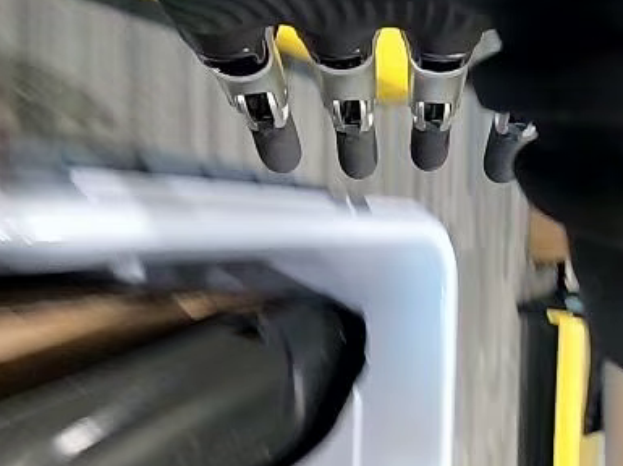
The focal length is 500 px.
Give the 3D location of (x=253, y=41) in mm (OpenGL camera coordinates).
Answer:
(-13, 44, -125)

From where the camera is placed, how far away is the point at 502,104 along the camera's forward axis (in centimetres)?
6.5

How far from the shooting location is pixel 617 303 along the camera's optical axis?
59 mm

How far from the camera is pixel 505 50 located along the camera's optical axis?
6.2 centimetres

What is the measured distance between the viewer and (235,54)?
0.132 metres

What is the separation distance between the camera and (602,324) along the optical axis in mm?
62

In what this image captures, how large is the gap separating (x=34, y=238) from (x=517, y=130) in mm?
152

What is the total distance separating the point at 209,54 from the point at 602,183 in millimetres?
99

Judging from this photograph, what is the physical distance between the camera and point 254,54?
136 mm

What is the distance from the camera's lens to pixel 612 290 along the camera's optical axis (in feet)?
0.192

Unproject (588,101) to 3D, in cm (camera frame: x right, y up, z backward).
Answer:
(3.0, 1.4, -5.3)

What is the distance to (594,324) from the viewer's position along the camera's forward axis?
65 mm

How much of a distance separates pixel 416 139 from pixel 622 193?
0.445 ft

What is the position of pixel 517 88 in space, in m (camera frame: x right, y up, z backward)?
(0.025, 0.018, -0.061)

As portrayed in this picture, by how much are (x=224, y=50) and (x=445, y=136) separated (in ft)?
0.292

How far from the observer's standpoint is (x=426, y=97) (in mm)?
159
